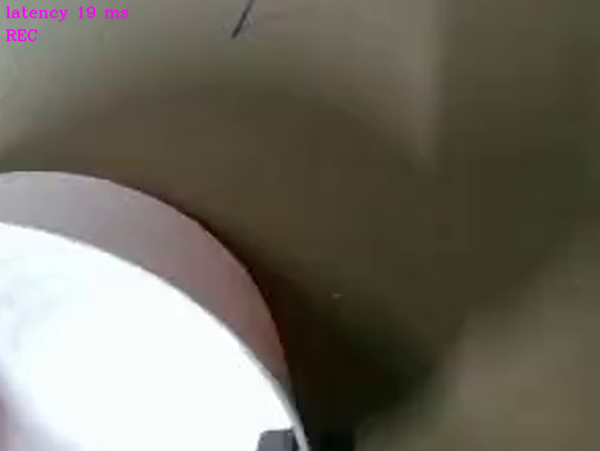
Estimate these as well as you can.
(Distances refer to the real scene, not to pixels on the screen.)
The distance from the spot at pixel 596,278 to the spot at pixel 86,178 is 11.3 centimetres.
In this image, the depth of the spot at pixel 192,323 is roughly 18.9 centimetres.
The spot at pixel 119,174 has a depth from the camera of 16.9 centimetres.
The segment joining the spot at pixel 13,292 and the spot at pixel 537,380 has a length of 12.5 centimetres.
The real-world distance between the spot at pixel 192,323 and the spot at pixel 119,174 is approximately 4.1 centimetres.
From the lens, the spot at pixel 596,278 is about 17.3 centimetres away.
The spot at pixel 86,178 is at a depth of 16.7 centimetres.
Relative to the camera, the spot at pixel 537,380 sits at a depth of 18.7 centimetres.
